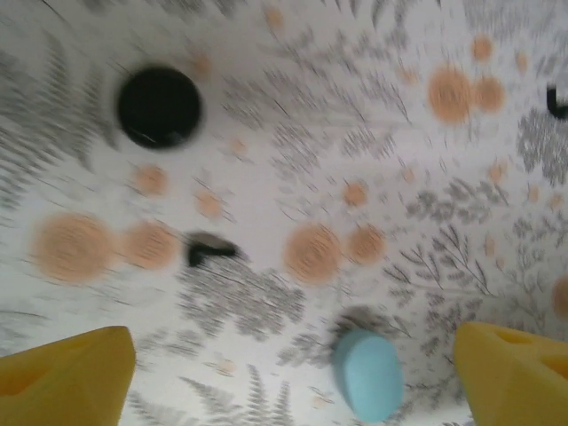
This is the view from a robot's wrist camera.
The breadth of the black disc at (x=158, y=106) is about 45 millimetres.
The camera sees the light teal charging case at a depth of 226 millimetres.
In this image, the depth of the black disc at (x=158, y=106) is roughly 192 millimetres.
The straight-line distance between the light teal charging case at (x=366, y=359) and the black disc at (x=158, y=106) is 202 millimetres.
